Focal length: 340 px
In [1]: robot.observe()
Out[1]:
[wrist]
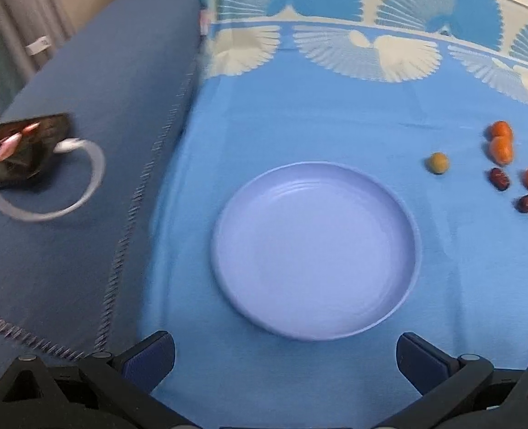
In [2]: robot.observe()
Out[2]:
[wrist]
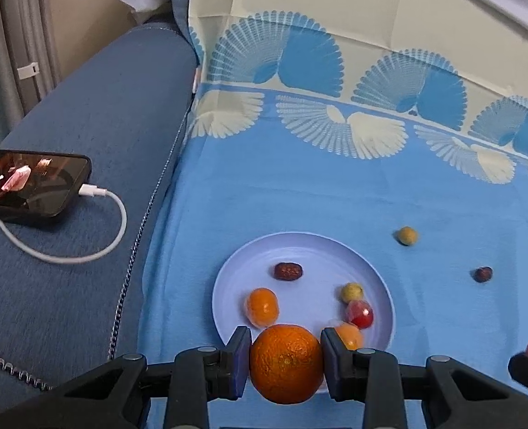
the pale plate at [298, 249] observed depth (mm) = 418
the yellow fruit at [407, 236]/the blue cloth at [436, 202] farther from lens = blue cloth
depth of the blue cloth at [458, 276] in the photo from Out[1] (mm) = 316
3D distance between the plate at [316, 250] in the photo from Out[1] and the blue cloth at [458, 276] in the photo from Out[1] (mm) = 157
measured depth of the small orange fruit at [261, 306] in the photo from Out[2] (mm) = 336
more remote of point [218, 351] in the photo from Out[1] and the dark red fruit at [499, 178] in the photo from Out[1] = dark red fruit at [499, 178] in the photo from Out[1]
